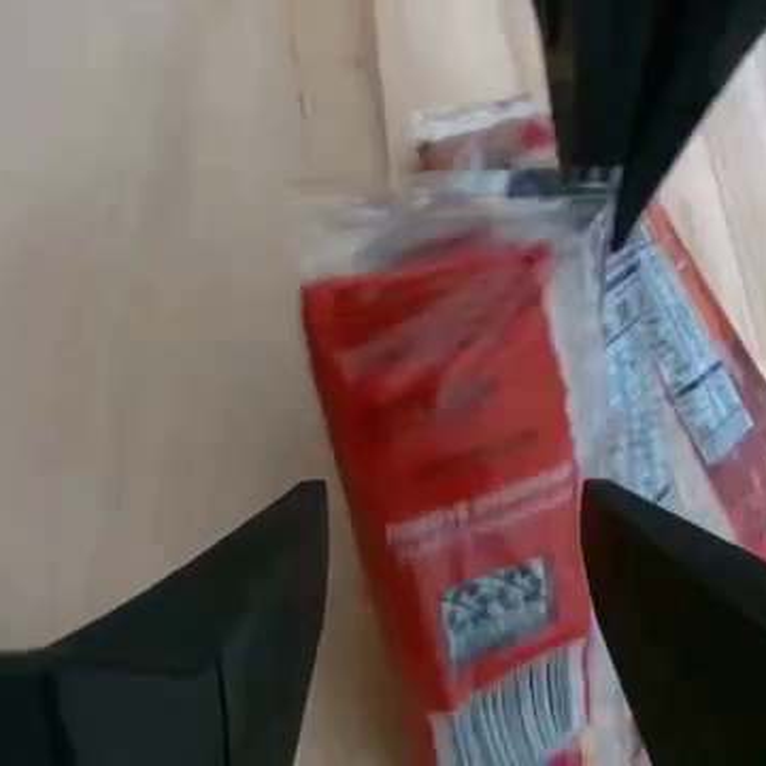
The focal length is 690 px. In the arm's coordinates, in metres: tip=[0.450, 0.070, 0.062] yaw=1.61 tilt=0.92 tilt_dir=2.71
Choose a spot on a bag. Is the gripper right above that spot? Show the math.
Bag: at (445, 428)
Where the gripper would land: (416, 522)
Error right in the picture ≈ 0.001 m
Error up in the picture ≈ 0.015 m
Picture right, in the arm's axes = (cos(yaw), sin(yaw)) = (cos(1.61), sin(1.61)) = (-0.039, 0.999)
Picture up, in the arm's axes = (-sin(yaw), cos(yaw)) = (-0.999, -0.039)
Move = error right · picture right + error up · picture up = 0.001 · (-0.039, 0.999) + 0.015 · (-0.999, -0.039) = (-0.015, 0.000) m
Goal = tip + move = (0.450, 0.070) + (-0.015, 0.000) = (0.435, 0.070) m
Distance to move = √((-0.015)² + 0.000²) = 0.015 m
Lined up (within 0.02 m)? 0.015 < 0.02, so yes
